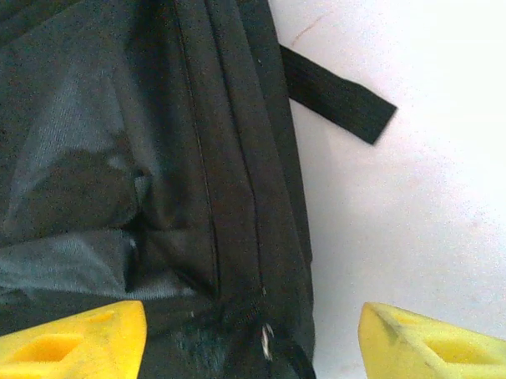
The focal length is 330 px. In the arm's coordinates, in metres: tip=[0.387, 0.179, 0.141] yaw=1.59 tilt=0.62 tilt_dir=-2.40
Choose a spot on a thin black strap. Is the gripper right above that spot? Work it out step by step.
Thin black strap: at (341, 100)
Spot straight below the gripper: (337, 250)
Error right in the picture ≈ 0.003 m
Error up in the picture ≈ 0.093 m
Picture right, in the arm's axes = (cos(yaw), sin(yaw)) = (cos(1.59), sin(1.59)) = (-0.019, 1.000)
Picture up, in the arm's axes = (-sin(yaw), cos(yaw)) = (-1.000, -0.019)
Move = error right * picture right + error up * picture up = 0.003 * (-0.019, 1.000) + 0.093 * (-1.000, -0.019) = (-0.093, 0.001) m
Target = tip + move = (0.387, 0.179) + (-0.093, 0.001) = (0.294, 0.180) m
Length of the move = sqrt((-0.093)^2 + 0.001^2) = 0.093 m
Lined up (within 0.02 m)? 0.093 >= 0.02, so no
